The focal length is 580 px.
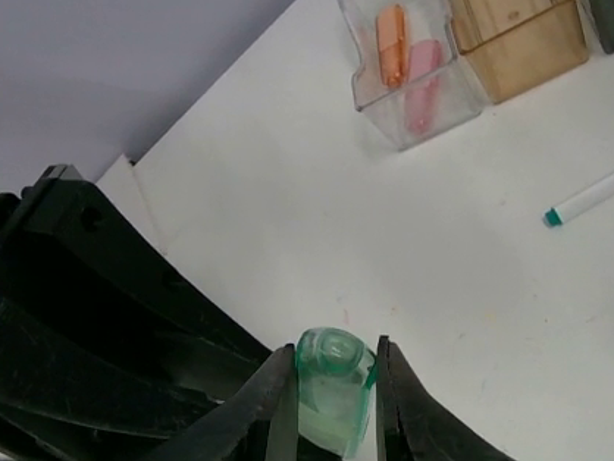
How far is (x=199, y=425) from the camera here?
9.4cm

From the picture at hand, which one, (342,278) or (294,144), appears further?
(294,144)

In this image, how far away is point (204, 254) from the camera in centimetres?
55.1

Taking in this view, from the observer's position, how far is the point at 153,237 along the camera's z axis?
23.79 inches

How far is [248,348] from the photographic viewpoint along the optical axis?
0.193 metres

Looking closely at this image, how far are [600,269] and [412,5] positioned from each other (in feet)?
1.001

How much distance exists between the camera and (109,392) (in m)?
0.164

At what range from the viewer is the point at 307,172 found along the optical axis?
518mm

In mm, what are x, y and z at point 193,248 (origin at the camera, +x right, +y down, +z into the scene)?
(-107, 18, 565)

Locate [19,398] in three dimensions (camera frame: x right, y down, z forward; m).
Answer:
(-0.072, 0.043, 0.149)

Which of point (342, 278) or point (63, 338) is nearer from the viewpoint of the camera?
point (63, 338)

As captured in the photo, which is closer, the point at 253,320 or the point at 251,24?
the point at 253,320

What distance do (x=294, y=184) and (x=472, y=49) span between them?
198 millimetres

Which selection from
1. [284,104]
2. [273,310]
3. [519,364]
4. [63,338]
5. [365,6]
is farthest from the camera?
[284,104]

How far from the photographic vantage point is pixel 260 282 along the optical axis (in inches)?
19.55

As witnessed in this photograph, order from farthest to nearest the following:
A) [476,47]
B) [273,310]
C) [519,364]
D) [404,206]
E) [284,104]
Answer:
[284,104]
[273,310]
[404,206]
[476,47]
[519,364]

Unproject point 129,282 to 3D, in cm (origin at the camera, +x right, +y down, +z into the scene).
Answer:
(-5.3, 1.6, 17.9)

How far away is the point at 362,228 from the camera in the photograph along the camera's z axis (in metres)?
0.457

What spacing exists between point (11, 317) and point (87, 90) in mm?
547

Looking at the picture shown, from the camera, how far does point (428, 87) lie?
1.336ft

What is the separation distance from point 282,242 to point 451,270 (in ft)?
0.527

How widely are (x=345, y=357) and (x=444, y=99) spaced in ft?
1.045

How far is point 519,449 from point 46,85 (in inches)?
22.38
